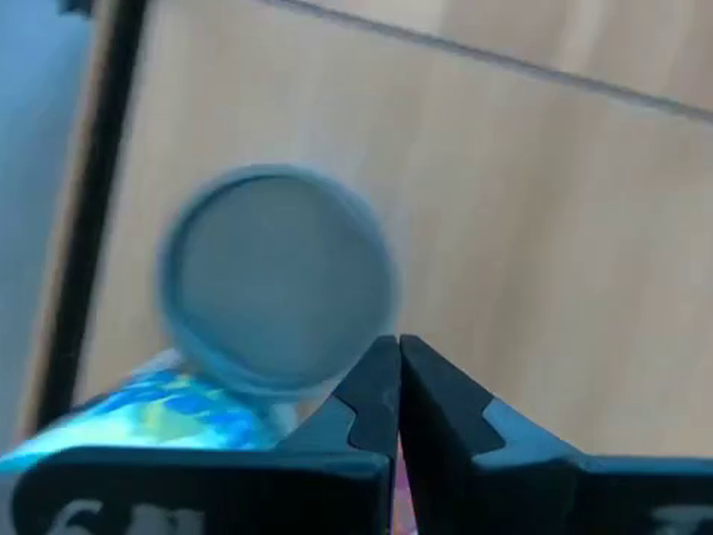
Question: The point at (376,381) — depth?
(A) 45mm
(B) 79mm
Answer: B

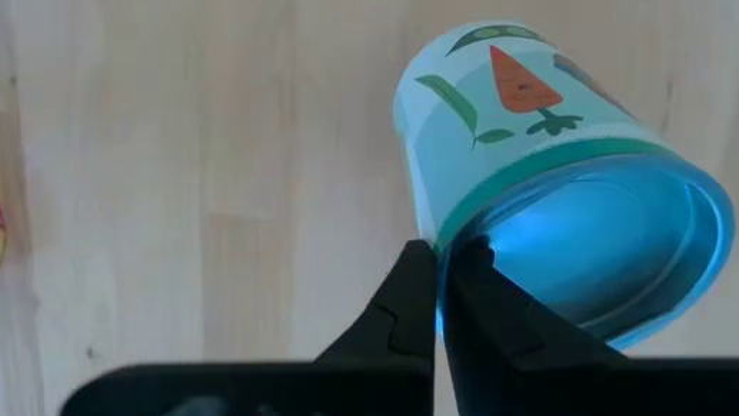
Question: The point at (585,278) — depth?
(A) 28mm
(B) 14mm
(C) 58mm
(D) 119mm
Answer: D

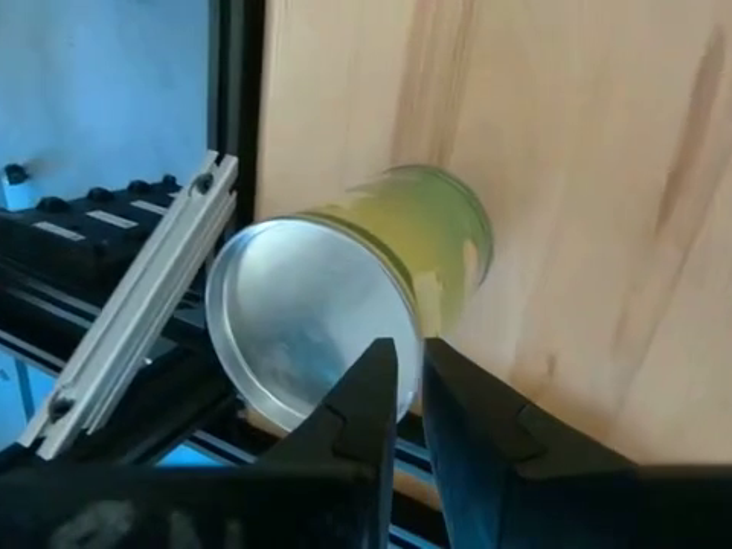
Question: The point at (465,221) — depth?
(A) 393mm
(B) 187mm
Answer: B

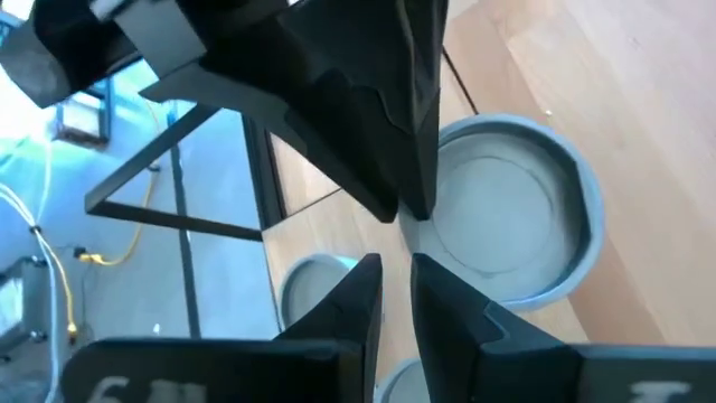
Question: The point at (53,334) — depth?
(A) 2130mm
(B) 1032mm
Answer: A

